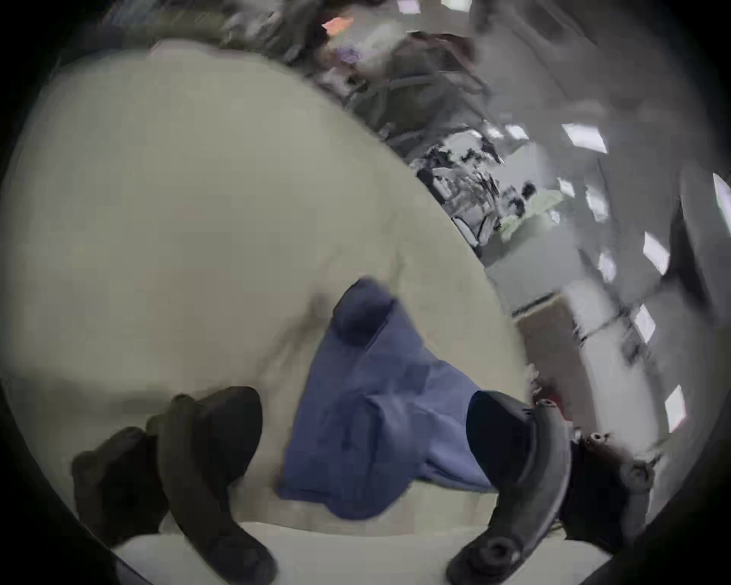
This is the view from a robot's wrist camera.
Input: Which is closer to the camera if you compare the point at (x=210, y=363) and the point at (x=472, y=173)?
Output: the point at (x=210, y=363)
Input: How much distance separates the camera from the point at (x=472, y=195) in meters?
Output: about 3.25 m
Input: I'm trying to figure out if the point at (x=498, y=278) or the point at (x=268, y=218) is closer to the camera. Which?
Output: the point at (x=268, y=218)
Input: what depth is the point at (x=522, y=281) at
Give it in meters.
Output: about 2.86 m
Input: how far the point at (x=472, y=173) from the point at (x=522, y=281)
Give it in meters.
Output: about 1.91 m
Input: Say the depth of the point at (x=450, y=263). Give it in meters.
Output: about 0.50 m
